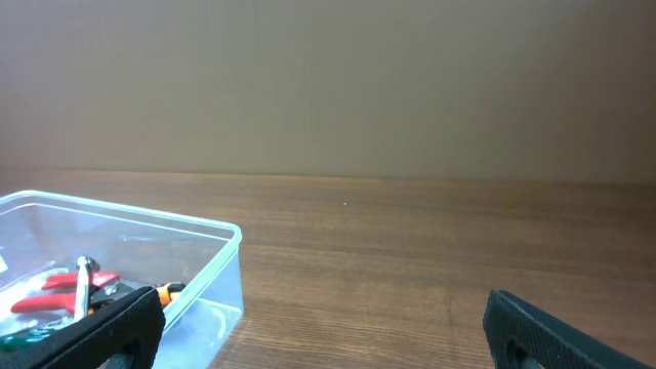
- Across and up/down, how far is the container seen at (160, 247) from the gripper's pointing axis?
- 19.1 cm left, then 15.4 cm down
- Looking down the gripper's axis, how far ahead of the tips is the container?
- 24.3 cm
